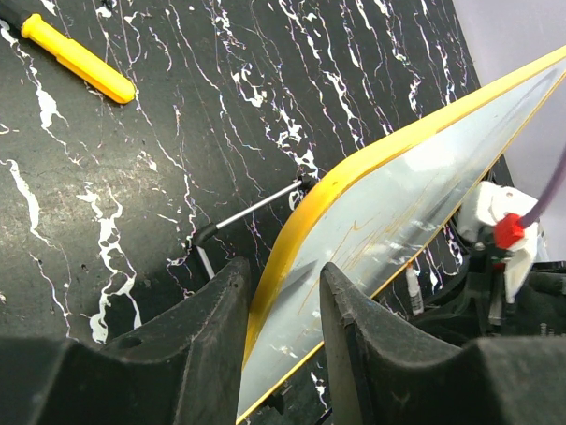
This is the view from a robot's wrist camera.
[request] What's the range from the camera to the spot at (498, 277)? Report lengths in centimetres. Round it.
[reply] 30 cm
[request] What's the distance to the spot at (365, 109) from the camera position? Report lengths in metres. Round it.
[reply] 0.52 m
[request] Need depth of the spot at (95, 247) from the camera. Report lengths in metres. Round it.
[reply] 0.30 m
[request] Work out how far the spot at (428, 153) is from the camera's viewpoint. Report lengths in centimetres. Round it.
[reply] 16 cm
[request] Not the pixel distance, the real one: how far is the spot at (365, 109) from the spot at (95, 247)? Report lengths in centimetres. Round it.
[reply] 37 cm
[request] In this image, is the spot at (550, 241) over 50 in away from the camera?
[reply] no
